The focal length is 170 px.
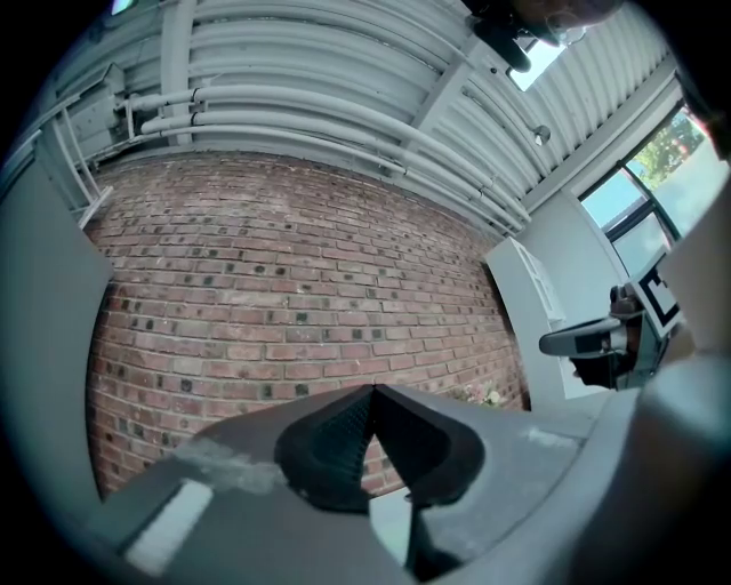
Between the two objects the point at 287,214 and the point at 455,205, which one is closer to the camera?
the point at 287,214

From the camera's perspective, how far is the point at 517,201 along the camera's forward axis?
1675 mm

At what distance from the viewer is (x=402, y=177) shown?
1.25 meters

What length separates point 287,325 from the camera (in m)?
0.53

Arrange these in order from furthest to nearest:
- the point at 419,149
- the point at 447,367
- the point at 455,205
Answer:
the point at 455,205, the point at 419,149, the point at 447,367

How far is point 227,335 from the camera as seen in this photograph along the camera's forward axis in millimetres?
437

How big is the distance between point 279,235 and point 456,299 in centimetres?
95.9

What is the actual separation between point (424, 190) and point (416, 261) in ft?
2.96

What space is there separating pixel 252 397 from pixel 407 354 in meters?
0.55

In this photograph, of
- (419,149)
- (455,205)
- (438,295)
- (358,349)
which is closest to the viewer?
(358,349)

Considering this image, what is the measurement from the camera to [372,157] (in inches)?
39.65

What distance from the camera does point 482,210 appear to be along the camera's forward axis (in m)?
1.55

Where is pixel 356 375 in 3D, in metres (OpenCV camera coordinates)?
(-0.048, 0.265, 0.552)

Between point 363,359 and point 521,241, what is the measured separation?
2521 mm

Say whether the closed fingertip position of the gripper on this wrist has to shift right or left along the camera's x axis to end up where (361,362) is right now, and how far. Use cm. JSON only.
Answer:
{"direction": "left", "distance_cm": 4.2}

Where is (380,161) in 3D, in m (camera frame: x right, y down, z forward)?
(0.069, -0.971, 1.043)

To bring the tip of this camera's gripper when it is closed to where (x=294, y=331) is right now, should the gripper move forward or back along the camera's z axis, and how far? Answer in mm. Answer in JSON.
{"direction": "forward", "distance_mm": 420}

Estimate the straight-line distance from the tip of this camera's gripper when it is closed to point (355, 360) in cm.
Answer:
49.5

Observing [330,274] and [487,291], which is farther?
[487,291]

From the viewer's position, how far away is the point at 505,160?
4.205 ft

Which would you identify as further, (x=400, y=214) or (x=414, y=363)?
(x=400, y=214)

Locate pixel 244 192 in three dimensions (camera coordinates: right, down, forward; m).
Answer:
(-0.634, -0.528, 0.672)

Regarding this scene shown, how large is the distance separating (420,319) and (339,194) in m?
0.84

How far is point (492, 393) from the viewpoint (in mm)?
532

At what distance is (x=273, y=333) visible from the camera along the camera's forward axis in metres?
0.50

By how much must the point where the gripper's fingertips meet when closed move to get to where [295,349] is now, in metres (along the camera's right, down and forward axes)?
(-0.250, 0.112, 0.399)

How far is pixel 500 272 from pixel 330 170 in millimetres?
1417
